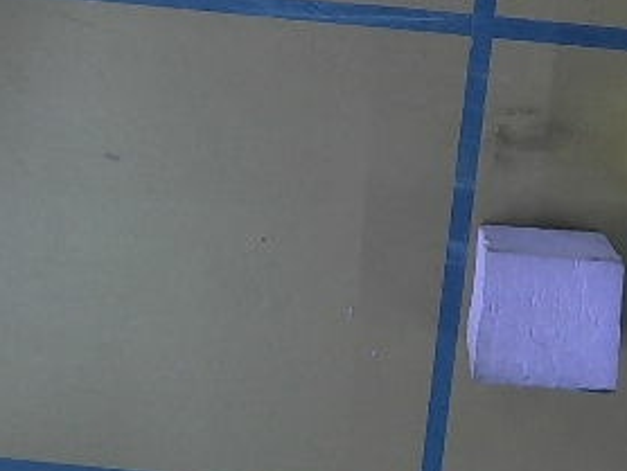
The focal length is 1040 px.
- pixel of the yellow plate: can't see any yellow plate
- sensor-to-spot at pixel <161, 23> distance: 19 inches
